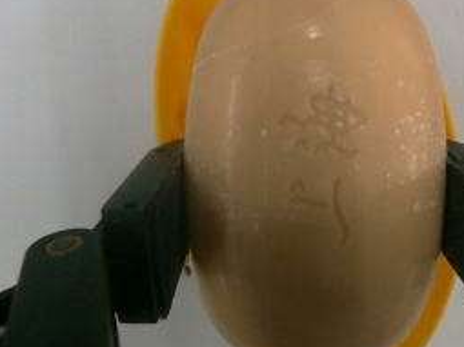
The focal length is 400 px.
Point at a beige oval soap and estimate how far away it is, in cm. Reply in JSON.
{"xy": [315, 142], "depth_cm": 7.4}
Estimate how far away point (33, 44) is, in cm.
16.4
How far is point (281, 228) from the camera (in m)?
0.076
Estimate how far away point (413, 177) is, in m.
0.079
